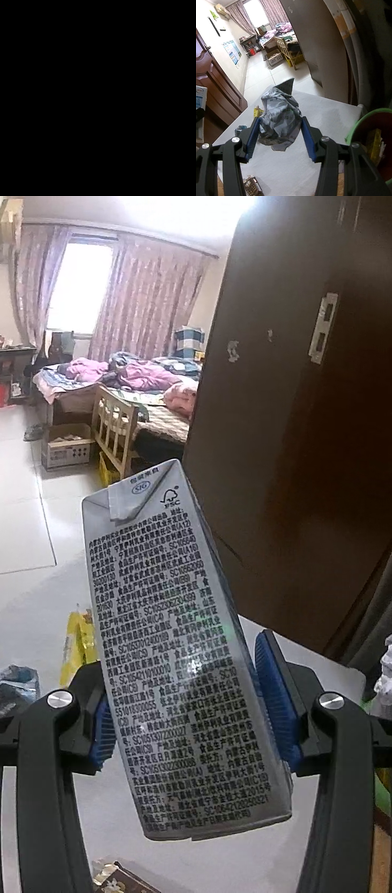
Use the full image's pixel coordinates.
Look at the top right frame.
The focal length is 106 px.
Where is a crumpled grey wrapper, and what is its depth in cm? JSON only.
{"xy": [280, 120], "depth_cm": 10.5}
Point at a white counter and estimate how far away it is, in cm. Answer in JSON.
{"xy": [324, 111], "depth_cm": 37.0}
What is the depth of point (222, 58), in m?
1.60
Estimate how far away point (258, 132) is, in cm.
10.8
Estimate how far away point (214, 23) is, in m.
1.72
